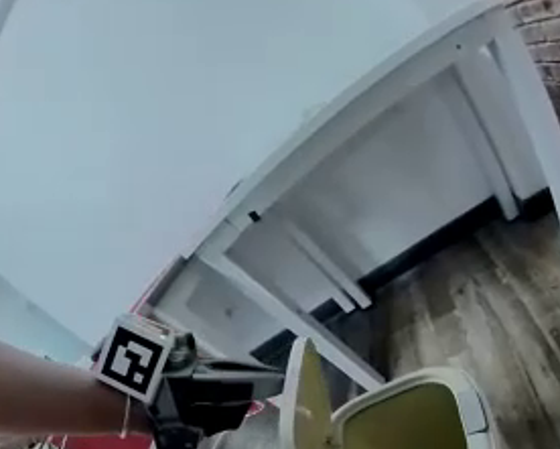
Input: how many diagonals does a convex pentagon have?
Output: five
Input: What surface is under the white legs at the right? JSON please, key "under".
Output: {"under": "wood-look floor"}
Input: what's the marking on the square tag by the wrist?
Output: black and white fiducial-style pattern
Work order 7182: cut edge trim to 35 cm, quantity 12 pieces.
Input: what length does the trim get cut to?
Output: The trim gets cut to 35 cm.
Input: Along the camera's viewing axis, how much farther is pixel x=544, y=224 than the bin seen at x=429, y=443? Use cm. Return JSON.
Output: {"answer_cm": 47.1}
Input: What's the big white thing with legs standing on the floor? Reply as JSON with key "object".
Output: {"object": "table"}
